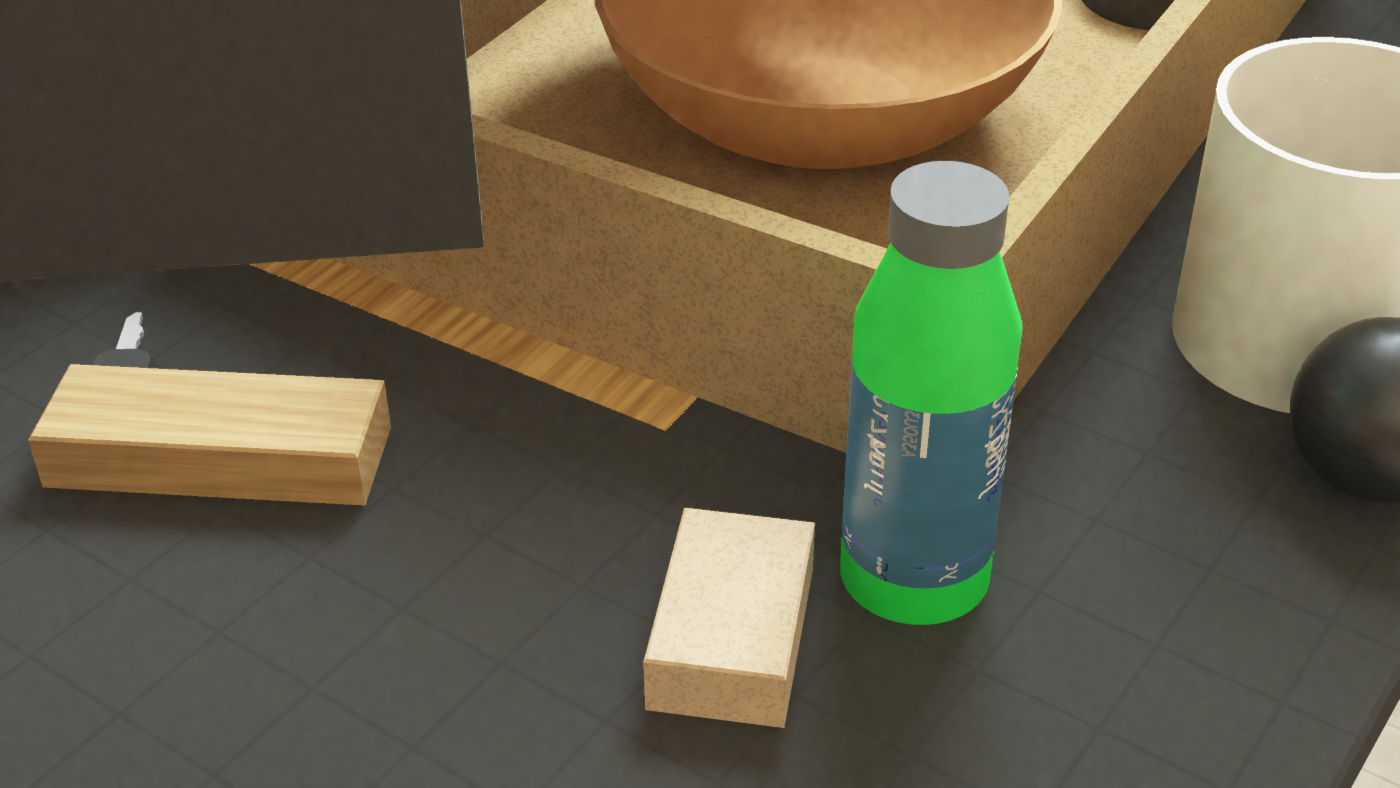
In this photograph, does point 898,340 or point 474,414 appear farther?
point 474,414

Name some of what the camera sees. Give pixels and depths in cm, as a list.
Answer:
- bottle (931, 400): 49.4 cm
- box (730, 618): 52.2 cm

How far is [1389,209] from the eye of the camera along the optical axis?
0.567 meters

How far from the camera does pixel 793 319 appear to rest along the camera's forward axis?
0.585 m

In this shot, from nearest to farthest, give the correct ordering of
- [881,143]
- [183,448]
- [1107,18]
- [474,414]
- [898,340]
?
[898,340], [183,448], [474,414], [881,143], [1107,18]

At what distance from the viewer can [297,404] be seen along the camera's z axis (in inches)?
23.35

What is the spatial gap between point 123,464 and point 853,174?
297 millimetres

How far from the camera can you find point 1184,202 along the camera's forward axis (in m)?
0.716

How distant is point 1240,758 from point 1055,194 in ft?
0.599

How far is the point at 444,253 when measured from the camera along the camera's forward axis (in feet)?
2.150

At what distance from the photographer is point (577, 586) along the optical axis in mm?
561

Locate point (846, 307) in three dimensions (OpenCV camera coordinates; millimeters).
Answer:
(44, -26, 571)

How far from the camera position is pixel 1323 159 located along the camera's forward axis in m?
0.651

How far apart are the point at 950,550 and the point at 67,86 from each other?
0.864 feet

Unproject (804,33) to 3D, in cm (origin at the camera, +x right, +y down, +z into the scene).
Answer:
(4.4, -15.2, 79.7)

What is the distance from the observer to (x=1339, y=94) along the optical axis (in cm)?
63.5

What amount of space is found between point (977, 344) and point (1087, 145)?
0.148 meters
